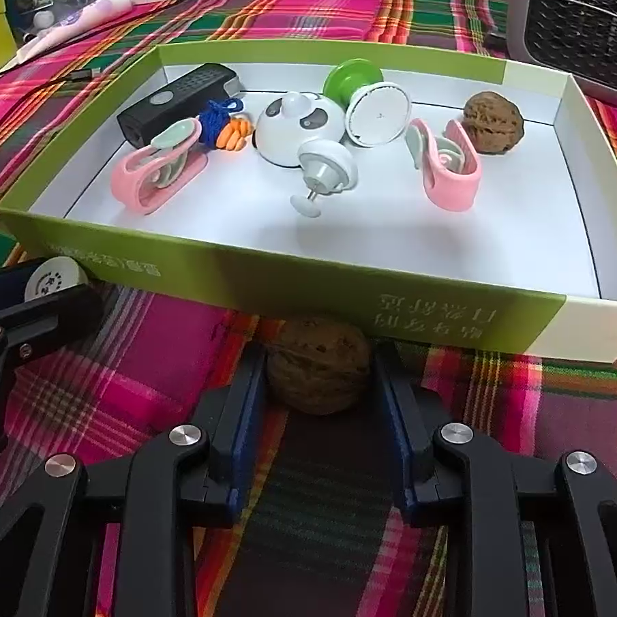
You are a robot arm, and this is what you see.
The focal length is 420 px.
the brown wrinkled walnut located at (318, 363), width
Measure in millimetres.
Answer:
29mm
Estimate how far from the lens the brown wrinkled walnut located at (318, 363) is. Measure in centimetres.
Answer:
10.9cm
